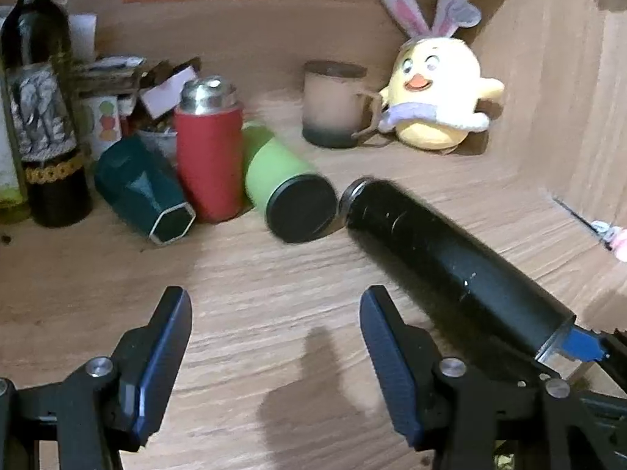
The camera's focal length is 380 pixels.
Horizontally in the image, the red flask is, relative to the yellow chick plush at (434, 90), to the left.
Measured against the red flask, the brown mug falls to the right in the image.
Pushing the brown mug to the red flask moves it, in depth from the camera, closer
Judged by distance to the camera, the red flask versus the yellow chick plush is closer.
